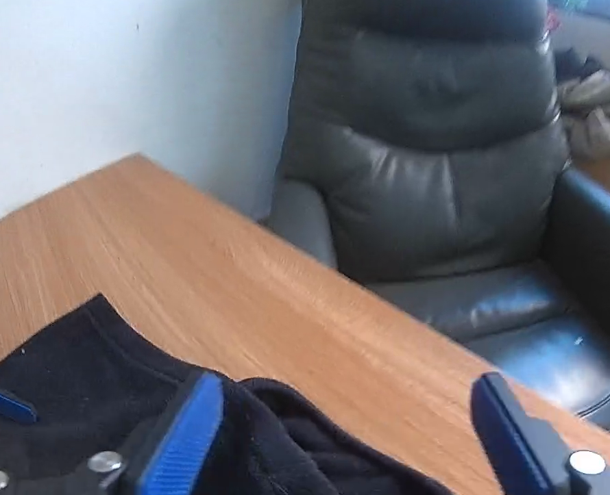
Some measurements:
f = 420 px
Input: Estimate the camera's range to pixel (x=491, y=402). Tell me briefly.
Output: 3.5 in, roughly.
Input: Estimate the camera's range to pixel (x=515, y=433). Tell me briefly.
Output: Approximately 3.0 in.
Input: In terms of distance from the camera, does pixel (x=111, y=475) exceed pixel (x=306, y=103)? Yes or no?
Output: no
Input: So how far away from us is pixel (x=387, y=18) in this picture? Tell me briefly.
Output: Roughly 28.8 in.
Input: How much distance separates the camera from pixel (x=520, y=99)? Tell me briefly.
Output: 31.3 in or so.
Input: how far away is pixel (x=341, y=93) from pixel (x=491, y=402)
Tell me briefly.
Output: That's roughly 30.7 in.
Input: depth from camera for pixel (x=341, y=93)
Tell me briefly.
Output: Around 31.1 in.
